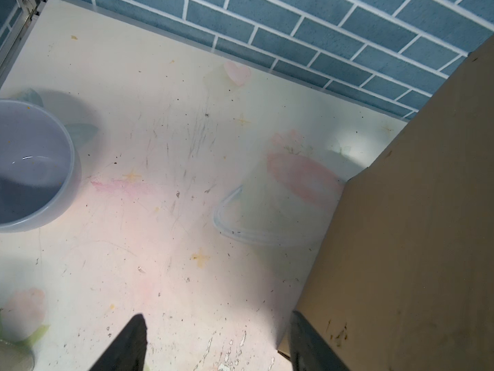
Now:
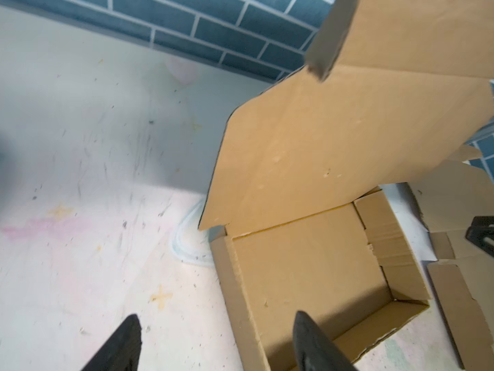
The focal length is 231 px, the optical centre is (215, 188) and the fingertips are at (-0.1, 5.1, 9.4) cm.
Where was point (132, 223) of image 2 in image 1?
[183, 194]
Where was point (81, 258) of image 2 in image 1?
[144, 214]
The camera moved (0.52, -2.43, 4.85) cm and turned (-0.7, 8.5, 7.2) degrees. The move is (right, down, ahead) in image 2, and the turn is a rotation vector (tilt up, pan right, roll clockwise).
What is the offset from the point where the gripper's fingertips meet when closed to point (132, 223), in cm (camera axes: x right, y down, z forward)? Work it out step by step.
Same point in image 1: (183, 194)
Lens distortion: small, but non-square pixels can throw off triangulation
Depth ~ 26.7 cm
Right of the camera ~ -9.6 cm
Down from the camera ~ 3.7 cm
From the fingertips = (right, down, depth) - fingertips = (-9.6, 3.7, 26.7) - (-0.1, 5.1, 9.4) = (-9.5, -1.4, 17.3) cm
Between the fingers? no
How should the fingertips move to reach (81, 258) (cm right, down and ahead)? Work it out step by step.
Same point in image 1: (144, 214)
Lens distortion: small, but non-square pixels can throw off triangulation
Depth ~ 23.9 cm
Right of the camera ~ -13.8 cm
Down from the camera ~ 6.7 cm
From the fingertips = (right, down, depth) - fingertips = (-13.8, 6.7, 23.9) - (-0.1, 5.1, 9.4) = (-13.7, 1.6, 14.5) cm
Between the fingers? no
